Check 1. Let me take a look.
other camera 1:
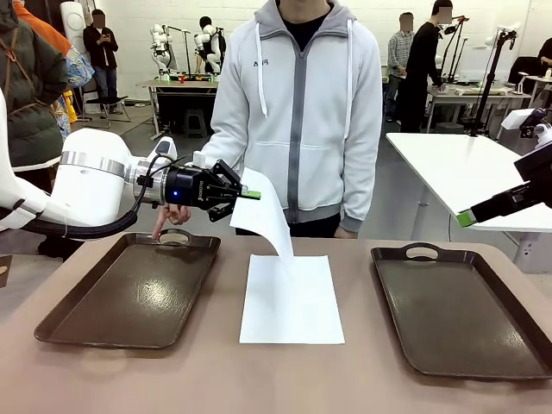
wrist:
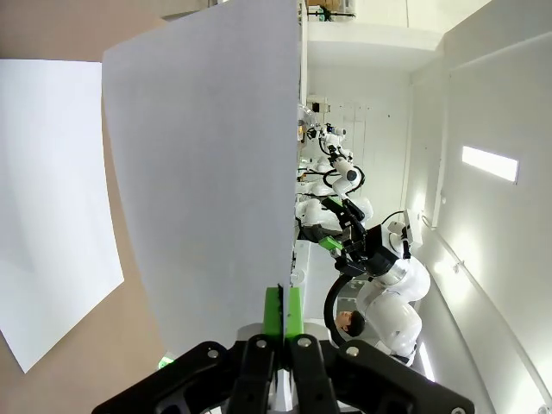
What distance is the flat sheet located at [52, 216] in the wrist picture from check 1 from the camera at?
26.8 cm
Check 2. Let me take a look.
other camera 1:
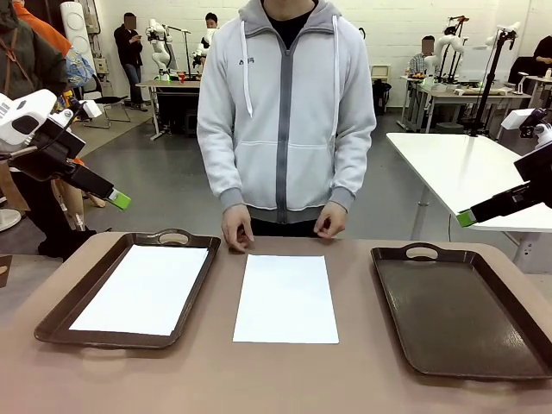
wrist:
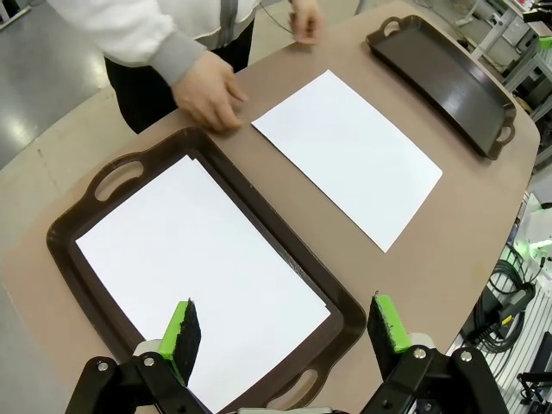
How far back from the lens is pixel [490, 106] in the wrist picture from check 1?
228.1 cm
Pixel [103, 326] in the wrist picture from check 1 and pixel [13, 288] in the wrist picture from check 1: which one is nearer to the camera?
Pixel [13, 288] in the wrist picture from check 1
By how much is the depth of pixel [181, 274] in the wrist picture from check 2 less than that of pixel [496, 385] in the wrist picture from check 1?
133.0 cm
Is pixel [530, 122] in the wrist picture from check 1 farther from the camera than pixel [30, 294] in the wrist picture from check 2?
Yes
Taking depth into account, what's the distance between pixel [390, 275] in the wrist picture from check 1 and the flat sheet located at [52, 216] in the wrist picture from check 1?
58.4 cm
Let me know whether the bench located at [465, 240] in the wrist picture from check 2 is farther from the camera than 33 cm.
Yes
